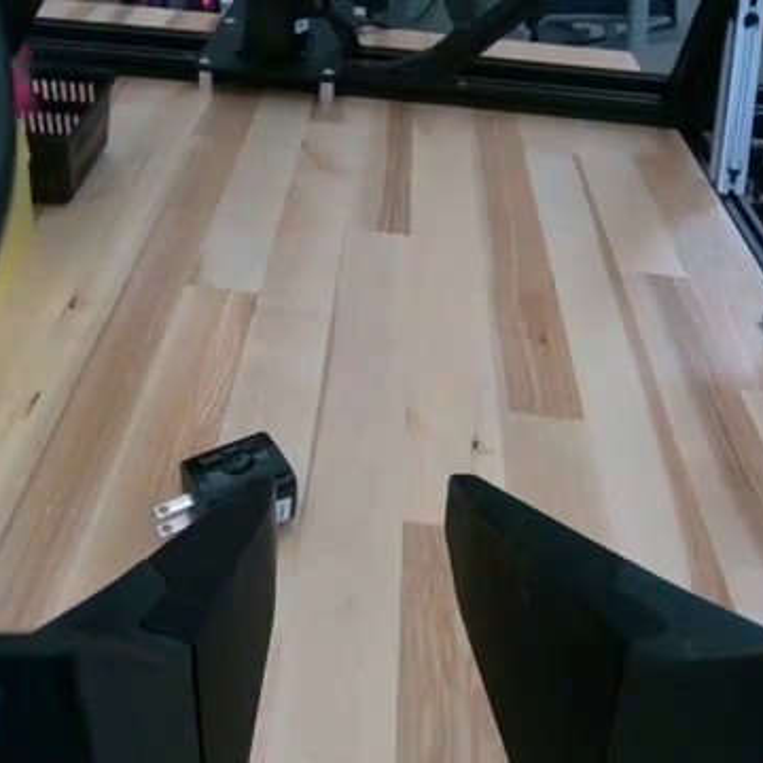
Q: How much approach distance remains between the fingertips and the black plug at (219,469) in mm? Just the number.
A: 148
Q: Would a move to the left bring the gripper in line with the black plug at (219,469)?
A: Yes
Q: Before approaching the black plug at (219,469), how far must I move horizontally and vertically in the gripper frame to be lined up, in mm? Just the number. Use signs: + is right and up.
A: (-45, -67)
